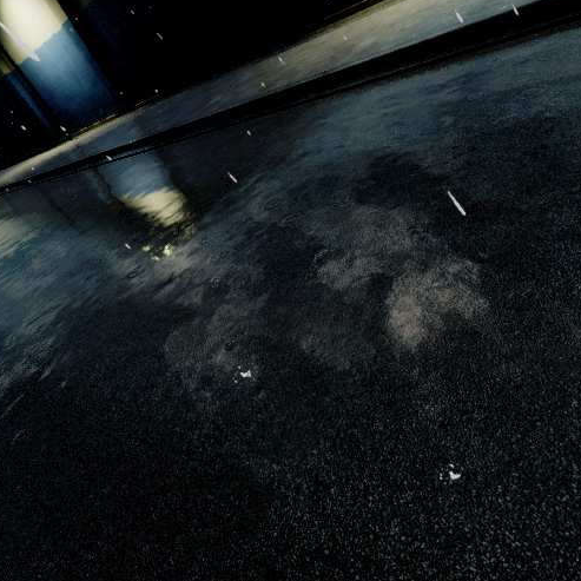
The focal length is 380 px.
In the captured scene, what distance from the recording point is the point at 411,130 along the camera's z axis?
4.42 metres

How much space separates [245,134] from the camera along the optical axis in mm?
7487

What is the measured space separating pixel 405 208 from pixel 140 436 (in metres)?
2.73

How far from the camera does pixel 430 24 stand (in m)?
6.85

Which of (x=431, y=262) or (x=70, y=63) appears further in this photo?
(x=70, y=63)

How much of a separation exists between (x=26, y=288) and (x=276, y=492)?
19.3 ft

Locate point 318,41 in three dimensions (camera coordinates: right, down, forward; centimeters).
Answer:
(83, -731, 1104)

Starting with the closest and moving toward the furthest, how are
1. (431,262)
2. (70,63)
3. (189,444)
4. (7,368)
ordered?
(189,444) → (431,262) → (7,368) → (70,63)

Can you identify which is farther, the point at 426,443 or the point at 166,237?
the point at 166,237

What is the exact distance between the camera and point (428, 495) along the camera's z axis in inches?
63.4

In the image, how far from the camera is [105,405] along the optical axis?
293 cm

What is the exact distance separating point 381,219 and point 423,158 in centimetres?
103

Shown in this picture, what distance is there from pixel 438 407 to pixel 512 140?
2737 mm

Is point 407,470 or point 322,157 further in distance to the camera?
point 322,157

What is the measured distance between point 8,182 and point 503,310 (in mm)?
24175

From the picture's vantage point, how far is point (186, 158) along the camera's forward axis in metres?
8.06

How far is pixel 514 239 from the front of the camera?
249 centimetres

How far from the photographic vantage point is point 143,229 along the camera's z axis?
5.75 meters

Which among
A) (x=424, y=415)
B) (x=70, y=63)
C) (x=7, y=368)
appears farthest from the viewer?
(x=70, y=63)

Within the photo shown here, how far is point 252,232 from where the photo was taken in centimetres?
413

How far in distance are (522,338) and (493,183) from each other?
160 centimetres

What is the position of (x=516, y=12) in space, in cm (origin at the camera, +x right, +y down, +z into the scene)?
(301, -371, 503)

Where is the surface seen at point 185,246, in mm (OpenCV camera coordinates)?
(-1283, -531, 4587)
